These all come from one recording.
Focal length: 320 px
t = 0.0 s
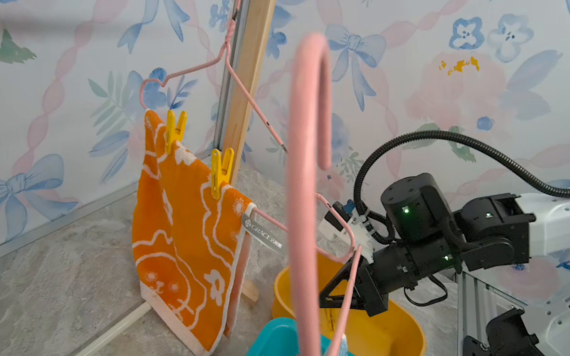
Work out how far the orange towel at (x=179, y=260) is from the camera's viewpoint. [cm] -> I'd estimate 47.0 centimeters.
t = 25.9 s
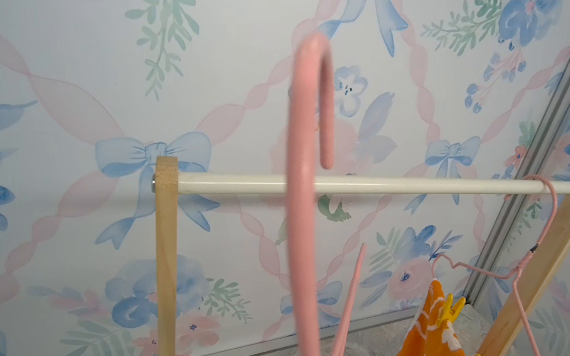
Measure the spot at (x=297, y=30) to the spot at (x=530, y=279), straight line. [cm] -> roughly 42.4 centimeters
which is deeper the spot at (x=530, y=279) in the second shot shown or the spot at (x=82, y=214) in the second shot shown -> The farther one is the spot at (x=82, y=214) in the second shot shown.
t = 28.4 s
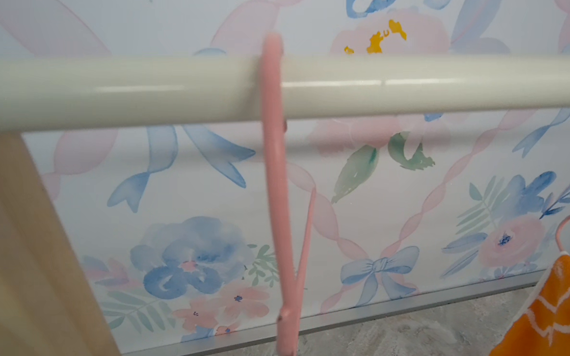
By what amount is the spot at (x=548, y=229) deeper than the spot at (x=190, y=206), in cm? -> by 17.5 centimeters
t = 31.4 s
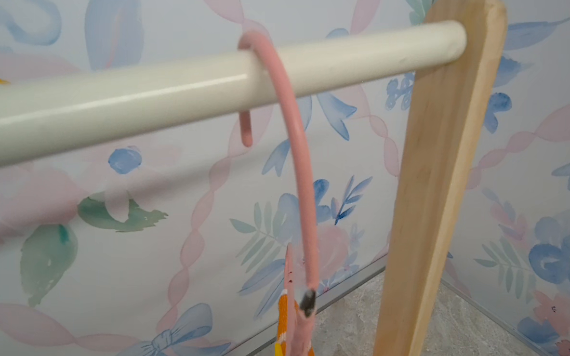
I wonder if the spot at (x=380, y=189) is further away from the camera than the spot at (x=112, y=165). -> Yes.
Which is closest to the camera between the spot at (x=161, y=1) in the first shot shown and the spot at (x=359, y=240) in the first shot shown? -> The spot at (x=359, y=240) in the first shot shown is nearer.
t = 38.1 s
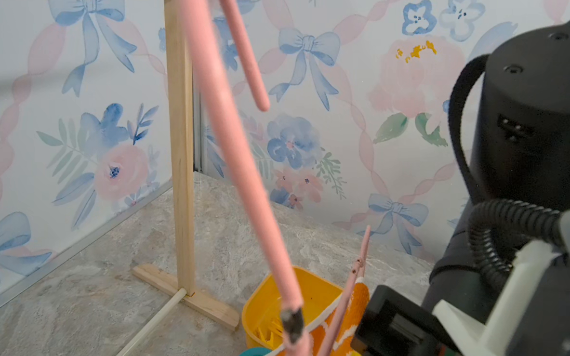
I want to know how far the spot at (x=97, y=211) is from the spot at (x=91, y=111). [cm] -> Roughly 19.9 centimeters in a straight line.
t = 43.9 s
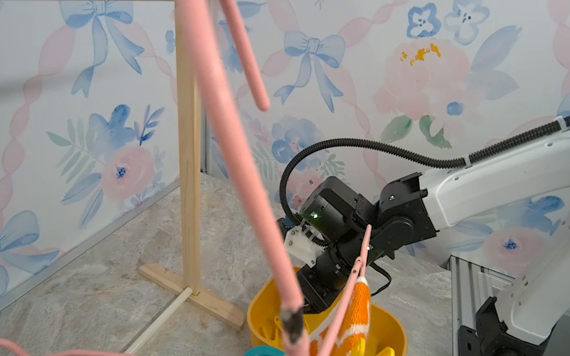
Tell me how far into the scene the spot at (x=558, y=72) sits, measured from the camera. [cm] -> Estimated at 55.7 centimeters.
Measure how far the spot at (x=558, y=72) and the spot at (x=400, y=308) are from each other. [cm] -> It's about 50.0 centimeters.
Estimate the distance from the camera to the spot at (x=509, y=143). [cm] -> About 34.8 centimeters from the camera.
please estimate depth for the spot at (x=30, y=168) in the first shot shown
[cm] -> It's roughly 53.1 centimeters from the lens.
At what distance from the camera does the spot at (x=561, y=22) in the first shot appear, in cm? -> Somewhere near 55.1 centimeters.
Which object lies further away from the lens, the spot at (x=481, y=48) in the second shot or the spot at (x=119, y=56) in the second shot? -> The spot at (x=481, y=48) in the second shot is more distant.
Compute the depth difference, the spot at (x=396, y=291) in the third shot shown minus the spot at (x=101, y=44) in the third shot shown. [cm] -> 26.8 centimeters behind.
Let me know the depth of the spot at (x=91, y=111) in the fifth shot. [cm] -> 63.0 centimeters, roughly.
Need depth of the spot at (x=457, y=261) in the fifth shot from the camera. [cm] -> It's about 15.0 centimeters away.
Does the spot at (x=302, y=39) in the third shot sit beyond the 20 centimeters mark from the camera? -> Yes.
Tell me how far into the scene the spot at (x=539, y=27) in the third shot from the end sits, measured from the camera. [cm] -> It's about 40.5 centimeters away.
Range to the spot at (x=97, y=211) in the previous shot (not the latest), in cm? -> Looks like 70.3 centimeters.
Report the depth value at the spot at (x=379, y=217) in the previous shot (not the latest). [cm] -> About 81.4 centimeters.
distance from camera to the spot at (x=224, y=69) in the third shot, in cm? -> Looks like 6.9 centimeters.
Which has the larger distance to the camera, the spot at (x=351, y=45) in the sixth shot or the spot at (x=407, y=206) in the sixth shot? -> The spot at (x=351, y=45) in the sixth shot is the more distant one.
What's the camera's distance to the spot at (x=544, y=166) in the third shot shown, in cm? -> Around 49.0 centimeters.
